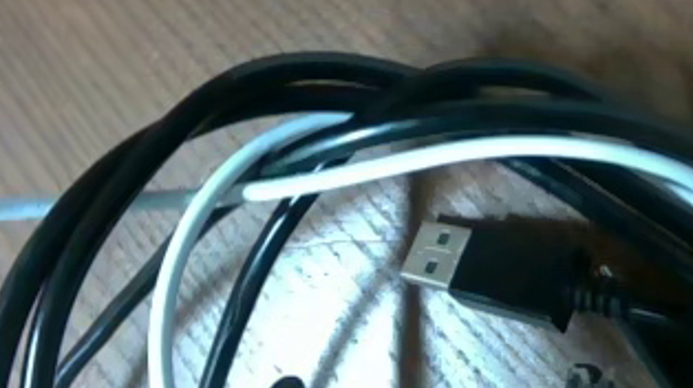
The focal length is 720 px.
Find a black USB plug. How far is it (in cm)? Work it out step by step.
Location: (510, 270)
Endpoints: (416, 239), (573, 291)
Span in pixels = sqrt((573 - 416)**2 + (291 - 239)**2) = 165 px
True span ~ 3.1 cm
Distance = focal length * true span / span in pixels = 720 * 3.1 / 165 = 13.5 cm
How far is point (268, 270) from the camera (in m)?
0.145
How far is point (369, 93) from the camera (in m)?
0.125
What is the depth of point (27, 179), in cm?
18.1
